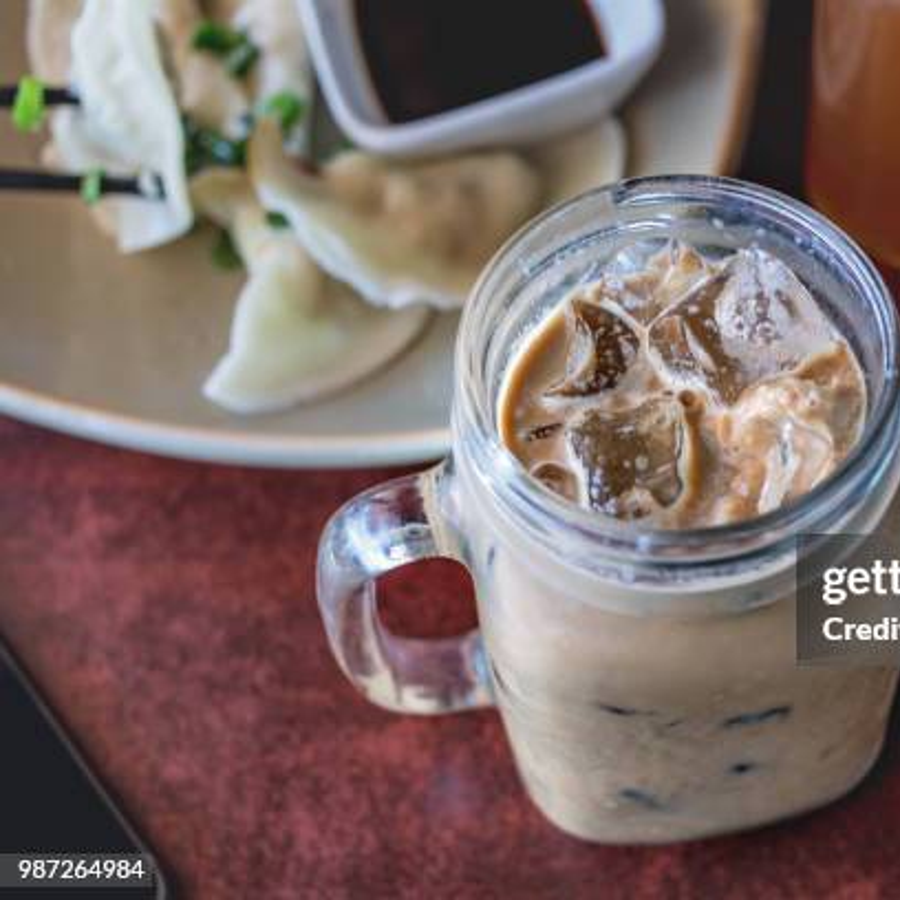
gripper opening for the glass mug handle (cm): 3
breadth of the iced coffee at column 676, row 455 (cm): 7
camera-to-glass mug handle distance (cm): 47
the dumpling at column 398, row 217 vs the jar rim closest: jar rim
